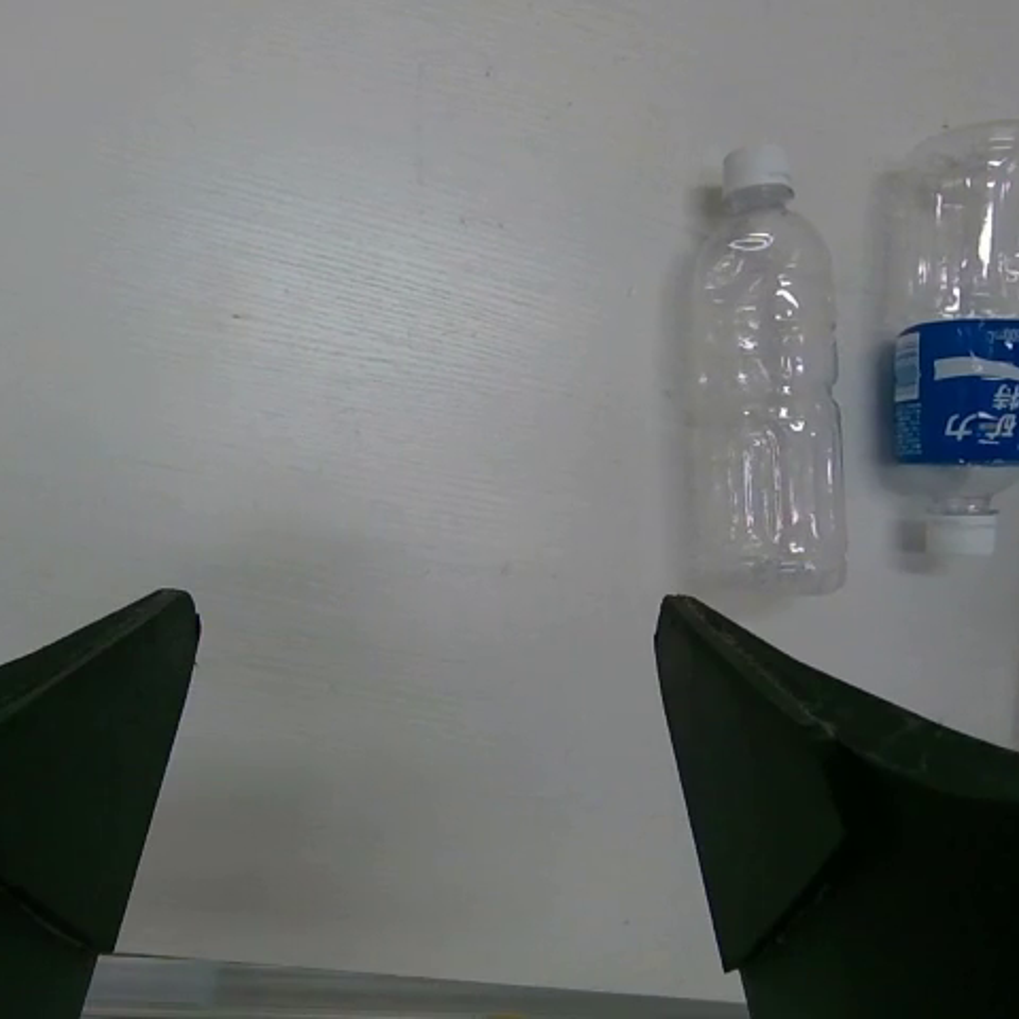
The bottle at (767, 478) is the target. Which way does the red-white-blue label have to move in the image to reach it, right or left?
left
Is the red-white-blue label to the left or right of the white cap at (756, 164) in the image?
right
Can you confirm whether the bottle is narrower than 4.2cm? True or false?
false
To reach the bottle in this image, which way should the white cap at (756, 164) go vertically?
down
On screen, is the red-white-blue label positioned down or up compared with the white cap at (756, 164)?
down
